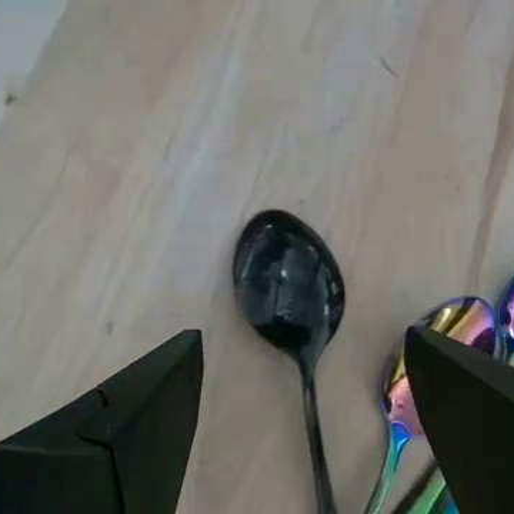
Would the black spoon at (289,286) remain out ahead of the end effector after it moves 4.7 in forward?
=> No.
